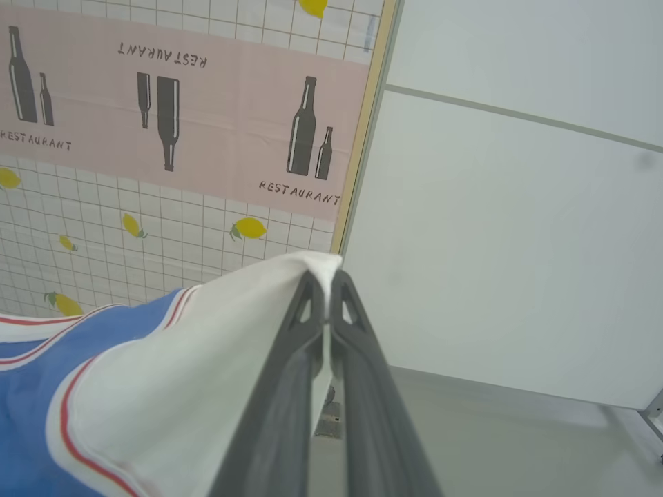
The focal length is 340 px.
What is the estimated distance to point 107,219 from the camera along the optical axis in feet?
2.53

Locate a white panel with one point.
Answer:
[563,242]

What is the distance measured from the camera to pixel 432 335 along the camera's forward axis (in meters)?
1.08

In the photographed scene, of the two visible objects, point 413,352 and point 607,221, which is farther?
point 413,352

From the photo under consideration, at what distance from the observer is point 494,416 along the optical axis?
3.765ft

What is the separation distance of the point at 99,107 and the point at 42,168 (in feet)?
0.72

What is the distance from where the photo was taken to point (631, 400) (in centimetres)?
114.8

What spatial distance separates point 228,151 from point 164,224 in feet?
0.79

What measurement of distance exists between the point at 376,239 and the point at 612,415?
43.48 inches

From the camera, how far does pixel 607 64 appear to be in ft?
2.37

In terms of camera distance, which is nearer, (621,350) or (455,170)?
(455,170)

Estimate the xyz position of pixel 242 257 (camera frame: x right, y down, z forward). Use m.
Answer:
(-0.208, 0.021, 0.794)

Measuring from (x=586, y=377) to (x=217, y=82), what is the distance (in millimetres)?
1356

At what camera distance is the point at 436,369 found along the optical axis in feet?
3.74

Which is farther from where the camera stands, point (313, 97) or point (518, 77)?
point (518, 77)

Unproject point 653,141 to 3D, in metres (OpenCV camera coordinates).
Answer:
(0.740, -0.247, 0.787)

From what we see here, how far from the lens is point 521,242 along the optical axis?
36.40 inches

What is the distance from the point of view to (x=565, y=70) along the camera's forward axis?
28.78 inches
